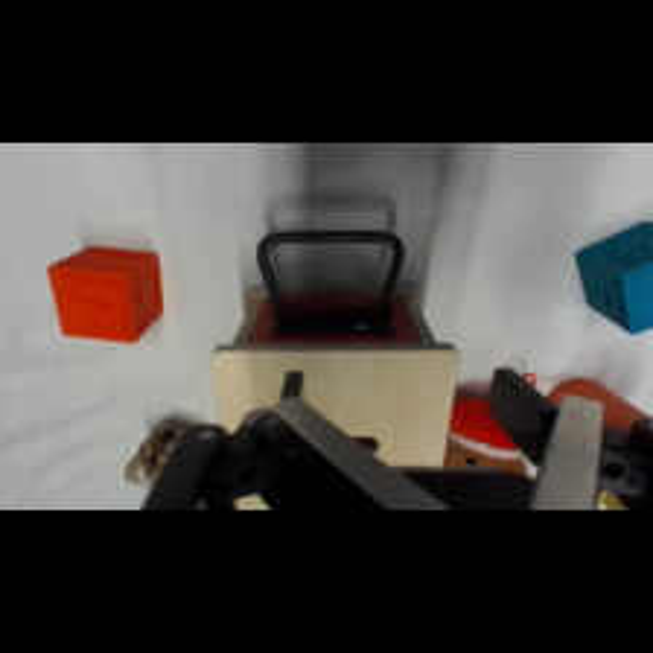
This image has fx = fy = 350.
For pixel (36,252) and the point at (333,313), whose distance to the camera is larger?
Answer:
Pixel (36,252).
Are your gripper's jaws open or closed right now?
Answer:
My gripper's jaws are open.
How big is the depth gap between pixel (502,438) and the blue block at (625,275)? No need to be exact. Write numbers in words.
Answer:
Seven centimetres.
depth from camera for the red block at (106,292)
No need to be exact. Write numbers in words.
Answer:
Twenty-six centimetres.
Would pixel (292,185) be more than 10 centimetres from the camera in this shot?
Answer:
Yes.
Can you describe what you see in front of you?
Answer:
A pale wooden box with a red top and a black handle sits in the middle of a white cloth, partly hidden by my gripper. There is an orange-red block to the left and a blue block to the right. A brown patterned object lies at the lower left, and some red and orange items are partly hidden behind my gripper at the lower right.
